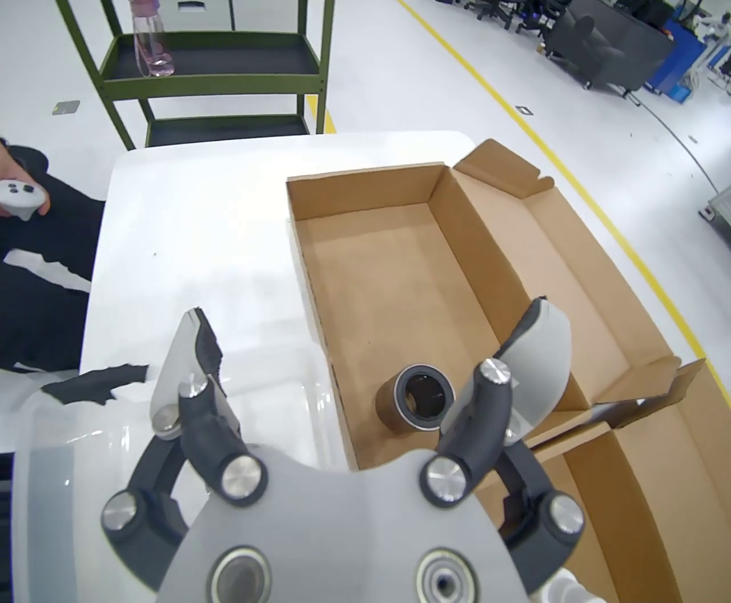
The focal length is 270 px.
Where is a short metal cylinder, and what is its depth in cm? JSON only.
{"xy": [427, 405], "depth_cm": 23.7}
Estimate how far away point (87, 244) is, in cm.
45.8
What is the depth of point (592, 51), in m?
2.097
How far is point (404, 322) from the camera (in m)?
0.312
